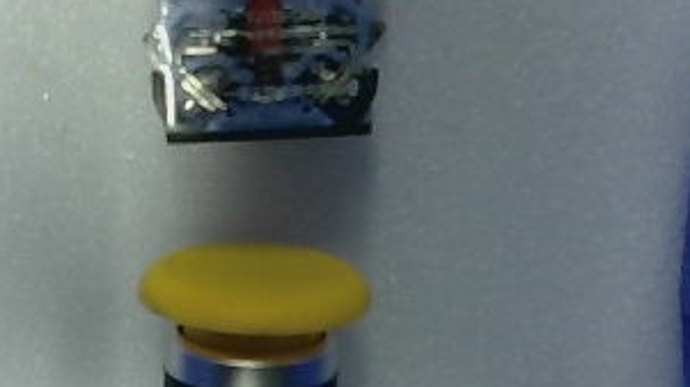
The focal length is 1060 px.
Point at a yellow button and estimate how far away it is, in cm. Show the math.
Position in the image: (228, 287)
Opposite edges: (140, 282), (367, 296)
Size in the image = √((367 − 140)² + (296 − 282)²) = 227 px
Actual size ≈ 3.9 cm
Distance from the camera = focal length × actual size ÷ size in the image = 1060 × 3.9 ÷ 227 = 18.2 cm
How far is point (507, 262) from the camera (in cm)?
19.7
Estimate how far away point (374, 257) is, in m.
0.197
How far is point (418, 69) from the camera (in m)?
0.193
